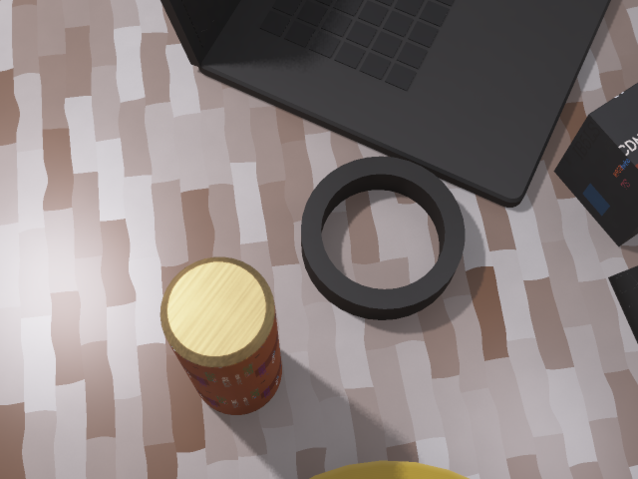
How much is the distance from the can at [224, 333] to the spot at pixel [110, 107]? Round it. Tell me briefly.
About 25 centimeters, straight-line.
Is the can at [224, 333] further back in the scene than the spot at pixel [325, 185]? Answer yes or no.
no
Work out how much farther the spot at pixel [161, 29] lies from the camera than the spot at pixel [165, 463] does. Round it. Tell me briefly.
11 centimeters.
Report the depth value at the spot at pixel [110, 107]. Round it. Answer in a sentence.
I'd say 59 centimeters.
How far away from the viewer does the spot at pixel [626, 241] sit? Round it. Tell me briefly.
Roughly 55 centimeters.
